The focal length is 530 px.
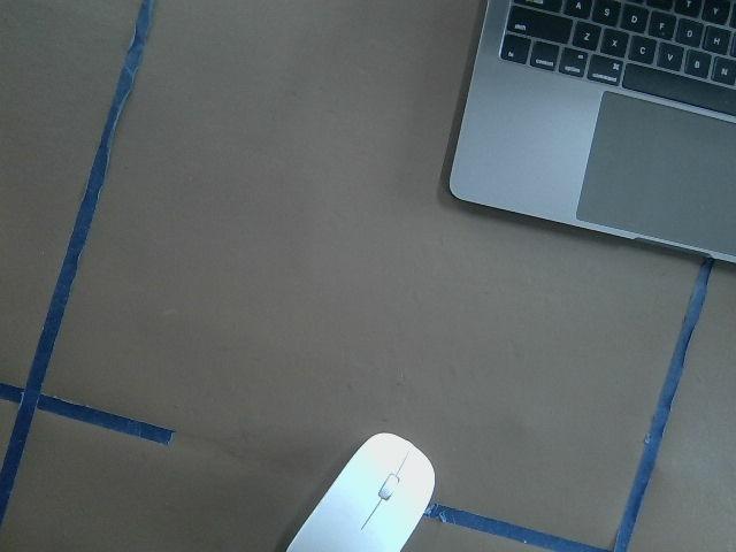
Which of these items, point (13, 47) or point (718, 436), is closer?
point (13, 47)

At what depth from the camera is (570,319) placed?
35.2 cm

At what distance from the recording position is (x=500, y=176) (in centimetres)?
34.5

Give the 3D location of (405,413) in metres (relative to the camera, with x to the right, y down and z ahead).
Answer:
(0.024, 0.087, 0.348)

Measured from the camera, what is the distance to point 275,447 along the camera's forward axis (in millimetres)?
344

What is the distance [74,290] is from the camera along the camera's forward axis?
0.34m

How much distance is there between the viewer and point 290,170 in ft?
1.12

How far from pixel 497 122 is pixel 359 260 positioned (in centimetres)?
12.6

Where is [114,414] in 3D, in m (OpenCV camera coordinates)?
(-0.161, 0.086, 0.339)

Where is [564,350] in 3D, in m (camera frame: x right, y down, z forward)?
(0.129, 0.047, 0.352)

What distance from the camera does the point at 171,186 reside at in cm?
33.9

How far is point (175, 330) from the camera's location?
340 millimetres

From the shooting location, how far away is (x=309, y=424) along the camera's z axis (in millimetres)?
345

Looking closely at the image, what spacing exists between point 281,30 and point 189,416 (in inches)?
9.98

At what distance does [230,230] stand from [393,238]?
0.10 meters

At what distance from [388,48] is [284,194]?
115 millimetres

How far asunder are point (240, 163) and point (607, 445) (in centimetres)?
30.2

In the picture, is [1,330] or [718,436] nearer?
[1,330]

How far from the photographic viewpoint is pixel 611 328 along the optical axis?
35.3cm
